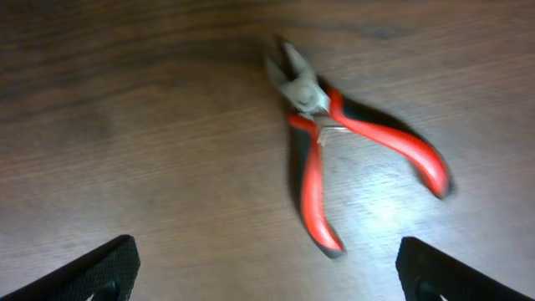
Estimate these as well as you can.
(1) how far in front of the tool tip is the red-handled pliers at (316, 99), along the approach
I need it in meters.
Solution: 0.040
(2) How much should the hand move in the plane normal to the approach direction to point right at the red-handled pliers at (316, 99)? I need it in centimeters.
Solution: right 2.1; up 4.3
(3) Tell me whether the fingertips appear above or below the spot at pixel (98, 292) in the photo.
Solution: above
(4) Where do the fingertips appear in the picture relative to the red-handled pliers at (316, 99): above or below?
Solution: below
